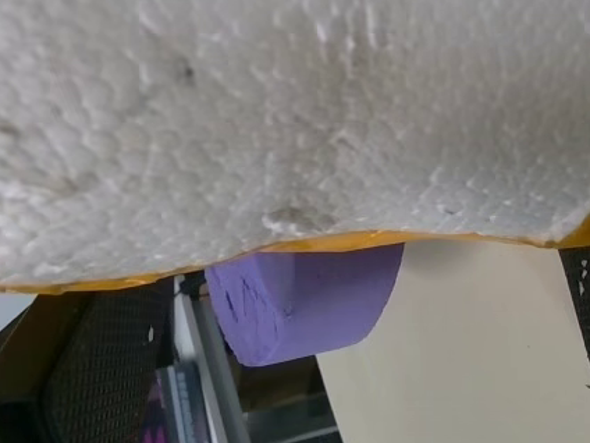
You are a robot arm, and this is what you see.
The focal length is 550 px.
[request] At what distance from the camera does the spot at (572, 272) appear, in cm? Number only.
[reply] 8.9
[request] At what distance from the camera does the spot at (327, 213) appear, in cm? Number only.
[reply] 6.0
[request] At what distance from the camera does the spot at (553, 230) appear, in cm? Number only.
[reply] 6.4
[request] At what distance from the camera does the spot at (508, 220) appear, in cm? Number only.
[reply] 6.2
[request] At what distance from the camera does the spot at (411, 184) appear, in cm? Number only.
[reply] 5.8
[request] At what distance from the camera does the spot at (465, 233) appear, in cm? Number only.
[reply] 6.5
